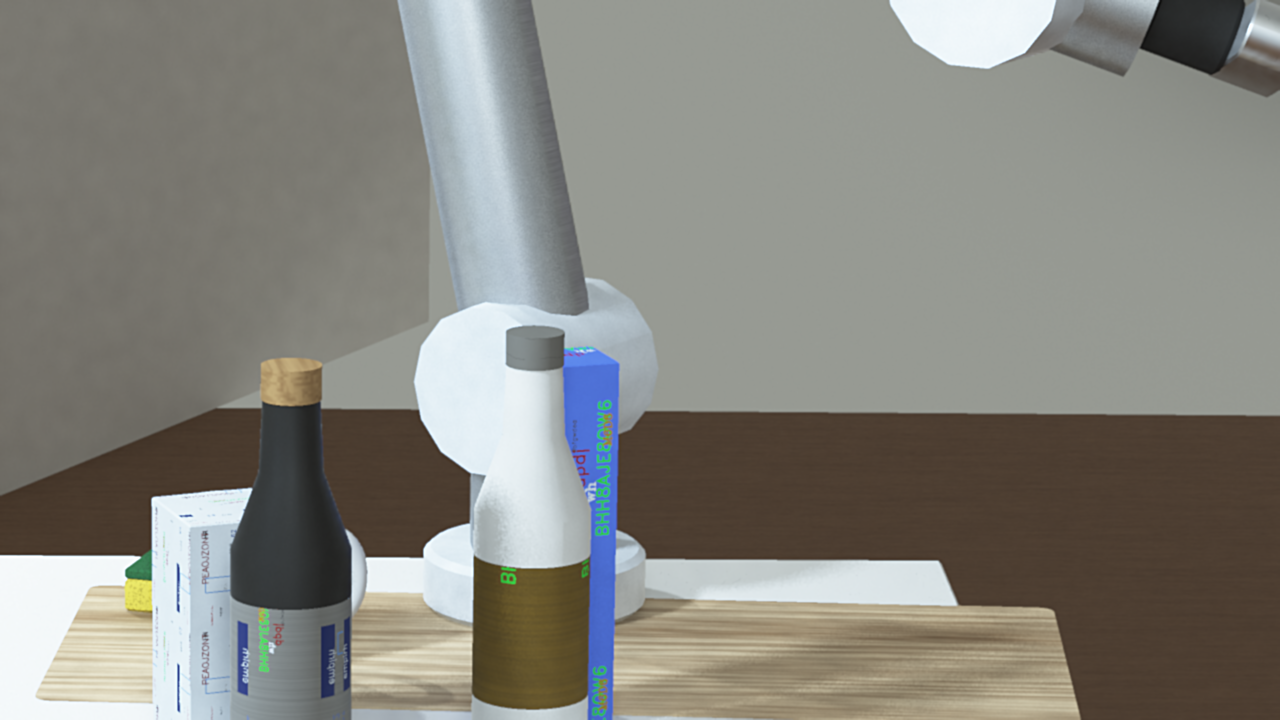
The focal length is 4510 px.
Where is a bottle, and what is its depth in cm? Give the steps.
Position in the image: (532, 550)
Opposite edges: (474, 522), (590, 523)
Span in the image = sqrt((590 - 474)^2 + (523 - 522)^2) = 116 px
Actual span ≈ 5.9 cm
Depth = focal length * actual span / span in the image = 4510 * 5.9 / 116 = 229.4 cm
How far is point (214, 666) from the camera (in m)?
2.298
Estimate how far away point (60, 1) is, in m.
6.507
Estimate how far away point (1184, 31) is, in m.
2.256
